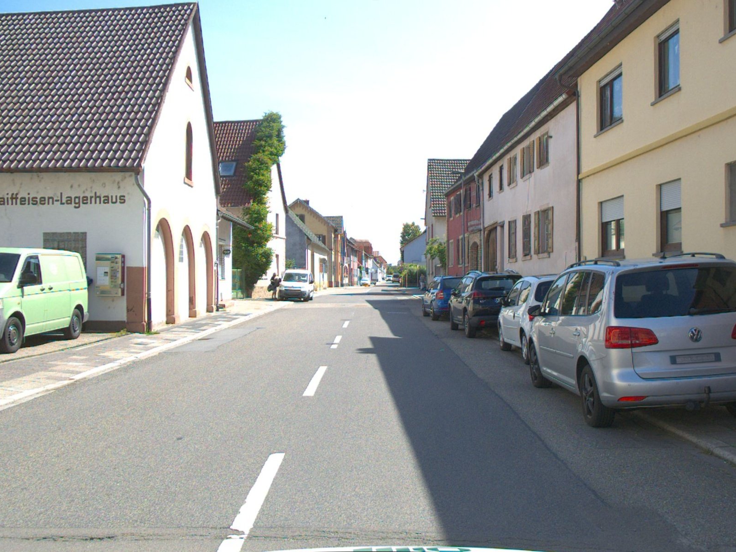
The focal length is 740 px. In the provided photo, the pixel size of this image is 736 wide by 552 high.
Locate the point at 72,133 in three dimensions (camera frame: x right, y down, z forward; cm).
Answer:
(-778, -357, 1960)

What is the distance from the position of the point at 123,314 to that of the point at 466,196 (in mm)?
23370

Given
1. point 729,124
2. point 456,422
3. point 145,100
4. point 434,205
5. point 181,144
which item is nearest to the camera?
point 456,422

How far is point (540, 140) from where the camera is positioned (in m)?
24.8

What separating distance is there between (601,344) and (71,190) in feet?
52.1

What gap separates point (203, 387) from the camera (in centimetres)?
1018

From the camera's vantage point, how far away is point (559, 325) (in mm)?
8933

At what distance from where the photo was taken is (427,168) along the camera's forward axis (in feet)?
209

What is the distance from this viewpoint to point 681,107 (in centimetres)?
1432

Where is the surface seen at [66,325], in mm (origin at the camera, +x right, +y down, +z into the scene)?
(-6681, 1045, 16480)

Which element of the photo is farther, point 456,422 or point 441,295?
point 441,295

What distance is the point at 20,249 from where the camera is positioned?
15.7 m

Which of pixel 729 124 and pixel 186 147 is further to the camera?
pixel 186 147

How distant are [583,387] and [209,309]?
2298cm

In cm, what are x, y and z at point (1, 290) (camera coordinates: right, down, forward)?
(-682, 26, 1387)

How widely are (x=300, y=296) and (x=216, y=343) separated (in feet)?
83.6

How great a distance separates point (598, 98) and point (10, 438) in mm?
16198

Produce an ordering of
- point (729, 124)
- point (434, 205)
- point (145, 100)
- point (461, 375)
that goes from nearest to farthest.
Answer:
1. point (461, 375)
2. point (729, 124)
3. point (145, 100)
4. point (434, 205)

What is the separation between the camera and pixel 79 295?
17.1 m

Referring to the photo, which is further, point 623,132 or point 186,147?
point 186,147

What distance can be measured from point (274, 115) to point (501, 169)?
21.4m

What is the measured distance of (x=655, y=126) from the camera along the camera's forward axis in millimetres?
15568

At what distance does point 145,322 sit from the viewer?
63.0ft
